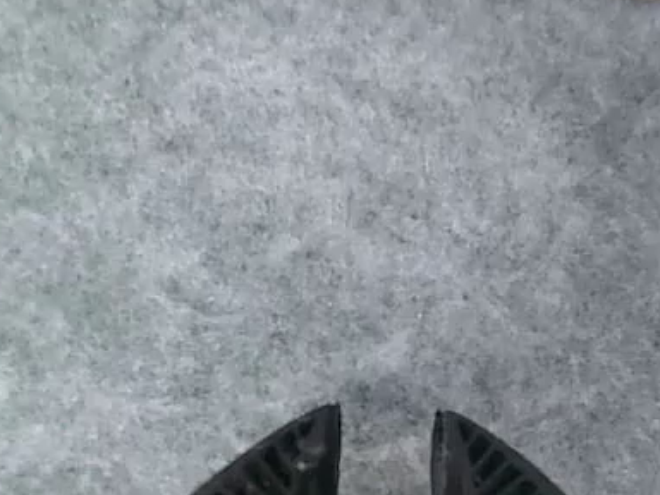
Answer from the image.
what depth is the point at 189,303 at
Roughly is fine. 6 inches
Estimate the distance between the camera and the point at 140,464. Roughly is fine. 5 inches
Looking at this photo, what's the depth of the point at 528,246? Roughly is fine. 6 inches
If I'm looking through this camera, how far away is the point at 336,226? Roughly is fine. 6 inches
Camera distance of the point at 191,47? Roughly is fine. 6 inches
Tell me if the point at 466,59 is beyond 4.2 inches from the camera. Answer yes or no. Yes
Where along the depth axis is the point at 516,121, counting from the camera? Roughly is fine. 6 inches
